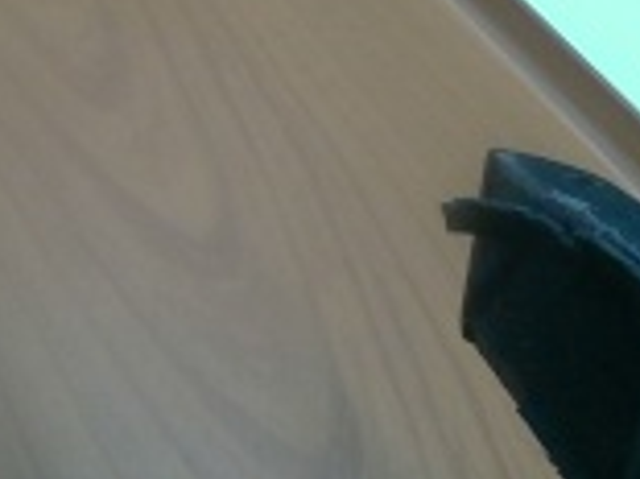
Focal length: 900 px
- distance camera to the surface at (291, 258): 0.19 meters
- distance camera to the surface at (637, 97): 0.31 meters
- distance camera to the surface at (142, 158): 0.19 meters
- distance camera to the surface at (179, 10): 0.23 meters
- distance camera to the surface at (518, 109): 0.27 meters
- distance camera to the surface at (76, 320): 0.16 meters
